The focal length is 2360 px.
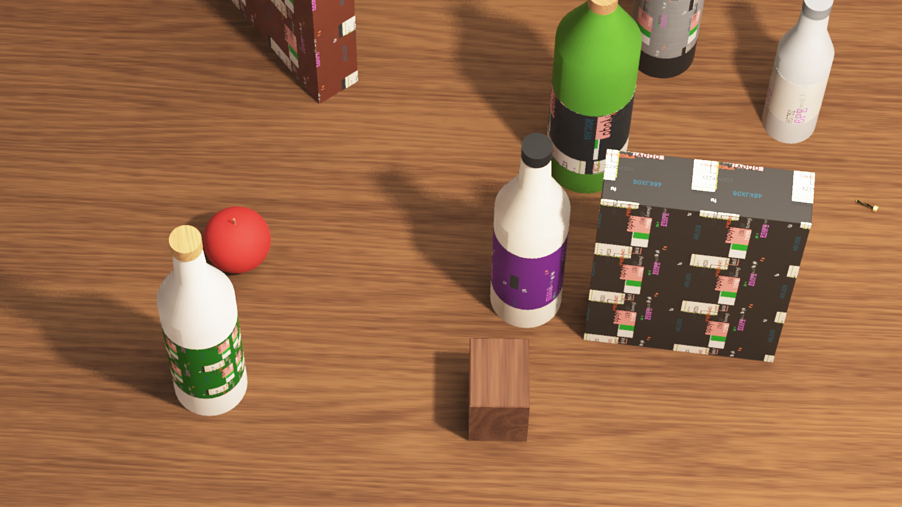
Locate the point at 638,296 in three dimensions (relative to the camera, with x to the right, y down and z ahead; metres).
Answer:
(0.191, 0.043, 2.398)

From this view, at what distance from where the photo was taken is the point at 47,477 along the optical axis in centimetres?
241.3

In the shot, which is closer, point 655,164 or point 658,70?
point 655,164

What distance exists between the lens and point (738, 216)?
2.24 meters

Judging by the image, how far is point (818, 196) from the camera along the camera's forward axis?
2586mm

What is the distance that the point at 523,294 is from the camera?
2.44 metres

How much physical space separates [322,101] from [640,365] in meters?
0.47

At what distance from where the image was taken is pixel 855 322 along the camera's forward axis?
2510mm

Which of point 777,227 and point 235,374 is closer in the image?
point 777,227

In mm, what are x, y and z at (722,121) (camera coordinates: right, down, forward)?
(303, -147, 2633)

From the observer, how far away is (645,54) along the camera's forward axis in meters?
2.63

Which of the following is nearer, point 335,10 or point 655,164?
point 655,164

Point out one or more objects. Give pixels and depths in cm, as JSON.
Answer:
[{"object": "block", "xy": [499, 389], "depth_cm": 237.5}]

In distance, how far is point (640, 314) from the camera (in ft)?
7.98

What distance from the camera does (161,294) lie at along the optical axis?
229.3 cm

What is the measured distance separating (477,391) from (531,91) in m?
0.43

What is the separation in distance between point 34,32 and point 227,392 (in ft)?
1.75

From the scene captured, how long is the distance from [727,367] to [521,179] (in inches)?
13.57
